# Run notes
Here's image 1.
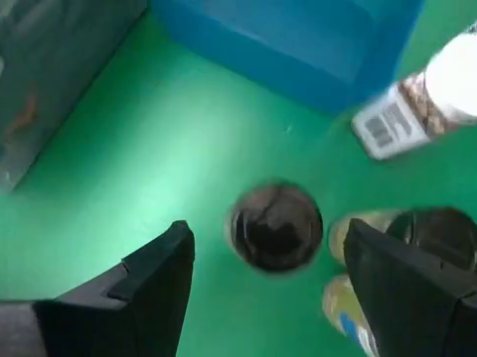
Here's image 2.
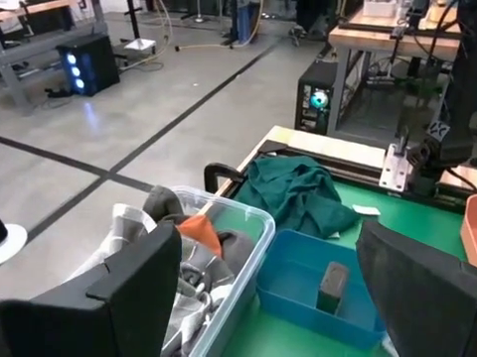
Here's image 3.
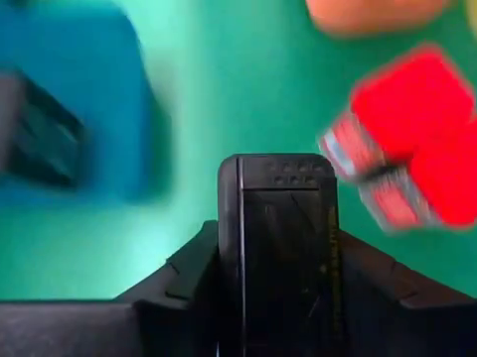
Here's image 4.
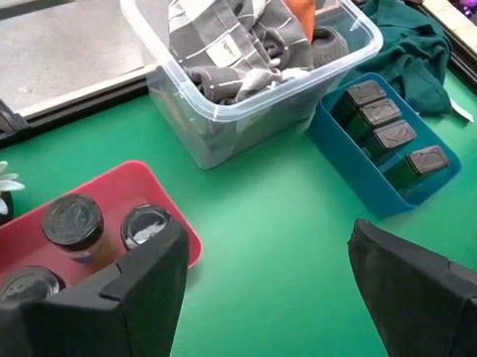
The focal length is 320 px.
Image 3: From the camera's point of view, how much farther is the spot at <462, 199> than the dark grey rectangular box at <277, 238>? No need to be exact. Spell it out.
Nine centimetres.
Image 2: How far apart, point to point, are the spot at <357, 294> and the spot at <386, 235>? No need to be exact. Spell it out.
Forty-eight centimetres.
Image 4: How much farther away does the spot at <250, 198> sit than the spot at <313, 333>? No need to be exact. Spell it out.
Six centimetres.
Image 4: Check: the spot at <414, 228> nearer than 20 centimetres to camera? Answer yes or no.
No.
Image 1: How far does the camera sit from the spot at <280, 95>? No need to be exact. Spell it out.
Twenty-seven centimetres.
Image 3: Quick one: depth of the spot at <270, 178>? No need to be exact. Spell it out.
Eight centimetres.
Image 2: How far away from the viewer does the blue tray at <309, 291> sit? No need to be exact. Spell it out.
Fifty-two centimetres.
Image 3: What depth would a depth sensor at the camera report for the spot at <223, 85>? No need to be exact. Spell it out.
Twenty-seven centimetres.
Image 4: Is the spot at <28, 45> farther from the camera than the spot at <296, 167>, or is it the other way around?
The spot at <28, 45>.
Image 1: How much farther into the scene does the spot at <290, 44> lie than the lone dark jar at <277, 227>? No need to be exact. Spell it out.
Thirteen centimetres.
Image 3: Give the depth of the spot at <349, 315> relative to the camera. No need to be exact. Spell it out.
Eight centimetres.
